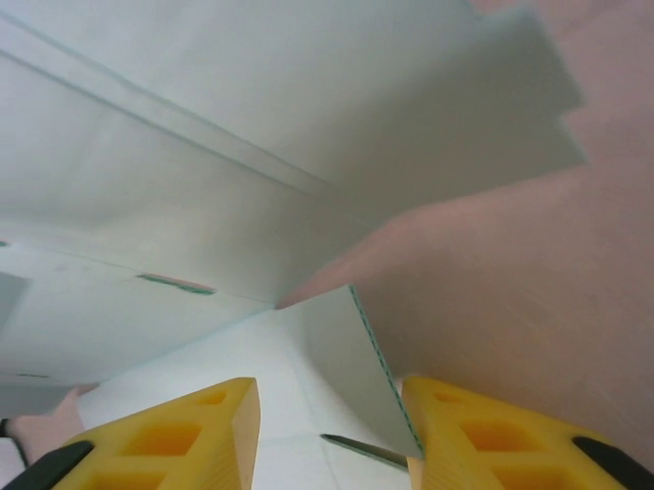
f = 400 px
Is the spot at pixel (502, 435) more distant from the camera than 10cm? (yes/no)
no
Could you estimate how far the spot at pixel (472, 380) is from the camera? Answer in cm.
9.0cm
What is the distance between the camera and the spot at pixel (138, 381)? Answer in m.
0.182m
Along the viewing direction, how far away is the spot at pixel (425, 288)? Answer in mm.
94mm
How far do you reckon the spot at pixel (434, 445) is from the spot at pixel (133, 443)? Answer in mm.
50mm
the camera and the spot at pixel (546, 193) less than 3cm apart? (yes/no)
no
